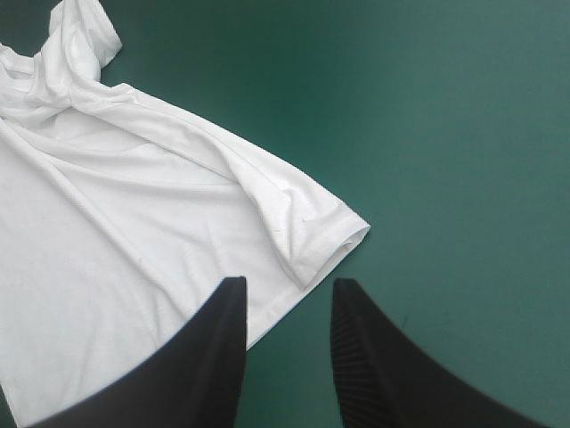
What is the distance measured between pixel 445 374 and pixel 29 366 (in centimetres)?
50.6

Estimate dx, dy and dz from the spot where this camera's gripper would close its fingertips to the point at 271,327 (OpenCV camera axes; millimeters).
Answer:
(-14, 98, 304)

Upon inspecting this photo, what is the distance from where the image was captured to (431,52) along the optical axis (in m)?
0.499

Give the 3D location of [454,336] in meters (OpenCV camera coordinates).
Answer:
(0.150, 0.126, 0.390)

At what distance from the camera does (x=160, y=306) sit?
0.454 m

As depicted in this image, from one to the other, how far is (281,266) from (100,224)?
0.217 meters

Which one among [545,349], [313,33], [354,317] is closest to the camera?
[354,317]

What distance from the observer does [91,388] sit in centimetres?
43.9

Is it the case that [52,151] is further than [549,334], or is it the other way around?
[52,151]

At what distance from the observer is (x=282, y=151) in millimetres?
496

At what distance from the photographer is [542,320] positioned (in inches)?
14.94

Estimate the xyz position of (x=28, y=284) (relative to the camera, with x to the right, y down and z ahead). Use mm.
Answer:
(-287, 103, 498)

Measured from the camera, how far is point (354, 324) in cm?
9.2

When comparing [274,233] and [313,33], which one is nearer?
[274,233]

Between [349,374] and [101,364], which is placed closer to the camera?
[349,374]

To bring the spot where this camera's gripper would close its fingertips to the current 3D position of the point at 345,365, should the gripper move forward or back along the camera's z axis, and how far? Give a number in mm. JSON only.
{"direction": "back", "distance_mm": 23}

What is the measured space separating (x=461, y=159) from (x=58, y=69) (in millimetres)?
502

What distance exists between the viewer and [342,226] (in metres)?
0.441

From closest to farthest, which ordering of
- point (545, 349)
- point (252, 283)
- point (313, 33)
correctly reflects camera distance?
point (545, 349) < point (252, 283) < point (313, 33)

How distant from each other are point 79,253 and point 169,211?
112mm

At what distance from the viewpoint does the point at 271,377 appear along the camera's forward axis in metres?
0.412

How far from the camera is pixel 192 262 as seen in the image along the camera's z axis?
46.7cm

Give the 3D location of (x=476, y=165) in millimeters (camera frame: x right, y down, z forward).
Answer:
(192, -28, 440)

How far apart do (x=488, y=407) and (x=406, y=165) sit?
1.340 ft

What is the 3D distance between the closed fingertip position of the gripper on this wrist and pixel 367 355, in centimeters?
4.4

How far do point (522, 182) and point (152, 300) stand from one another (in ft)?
1.265

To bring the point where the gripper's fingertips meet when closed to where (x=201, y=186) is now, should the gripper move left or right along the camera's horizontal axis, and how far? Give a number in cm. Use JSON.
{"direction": "left", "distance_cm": 9.3}
